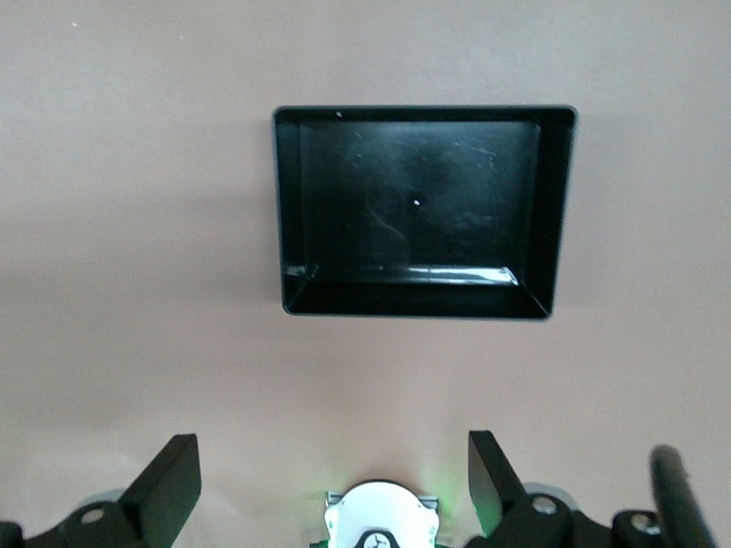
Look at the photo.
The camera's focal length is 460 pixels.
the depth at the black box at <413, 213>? 60.6 cm
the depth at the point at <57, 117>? 60.5 cm
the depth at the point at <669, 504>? 11.2 cm
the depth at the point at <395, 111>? 51.0 cm
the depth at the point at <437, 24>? 53.4 cm
